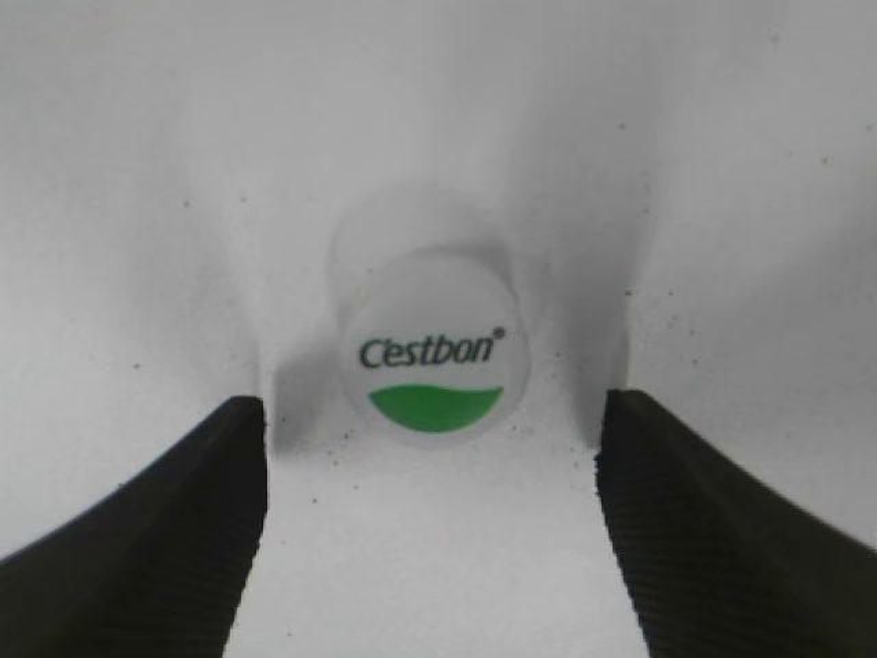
**To point my fingers straight at the cap at (428, 355), up or down in my image?**
Up

**the depth at the cap at (428, 355) in cm? Roughly is fine. Say it as you would aloud.**
Ten centimetres

